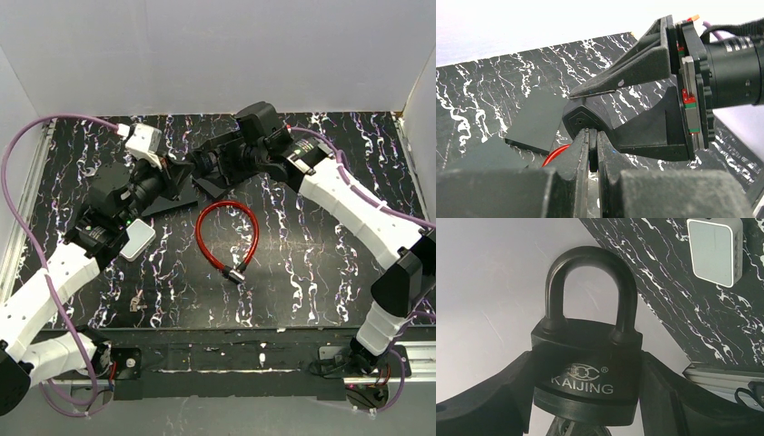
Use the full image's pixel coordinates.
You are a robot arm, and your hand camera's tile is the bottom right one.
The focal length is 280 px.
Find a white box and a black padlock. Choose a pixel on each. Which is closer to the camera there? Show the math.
White box: at (714, 249), depth ≈ 38.7 cm
Black padlock: at (586, 352), depth ≈ 12.8 cm
Comparison: 12.8 < 38.7
Closer to the camera: black padlock
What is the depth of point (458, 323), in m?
0.65
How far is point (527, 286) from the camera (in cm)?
69.9
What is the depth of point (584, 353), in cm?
12.8
